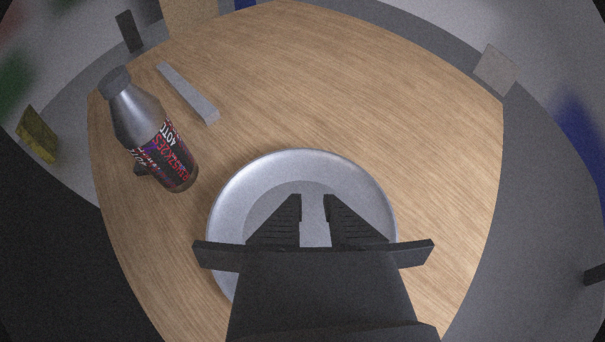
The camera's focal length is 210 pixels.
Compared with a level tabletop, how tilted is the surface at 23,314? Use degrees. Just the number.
90

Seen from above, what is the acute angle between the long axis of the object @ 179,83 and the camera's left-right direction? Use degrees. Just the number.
44

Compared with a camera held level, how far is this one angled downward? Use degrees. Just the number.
59

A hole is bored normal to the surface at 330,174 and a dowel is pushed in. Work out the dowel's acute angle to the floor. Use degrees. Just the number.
68

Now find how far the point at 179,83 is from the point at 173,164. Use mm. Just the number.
218

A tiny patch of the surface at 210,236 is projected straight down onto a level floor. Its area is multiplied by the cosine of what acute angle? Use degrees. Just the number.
42

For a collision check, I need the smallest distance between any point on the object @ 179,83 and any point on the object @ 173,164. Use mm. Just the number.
55

